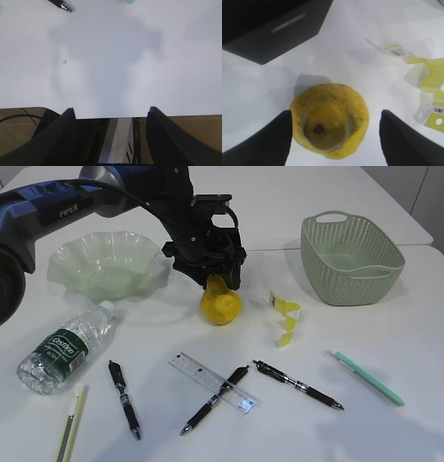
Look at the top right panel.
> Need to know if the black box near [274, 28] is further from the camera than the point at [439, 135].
no
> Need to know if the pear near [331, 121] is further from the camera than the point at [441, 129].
no
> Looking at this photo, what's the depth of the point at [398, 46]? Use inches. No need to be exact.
7 inches
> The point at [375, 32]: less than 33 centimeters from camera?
yes
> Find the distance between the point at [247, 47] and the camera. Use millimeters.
101 millimeters
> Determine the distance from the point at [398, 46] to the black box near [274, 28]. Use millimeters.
127 millimeters
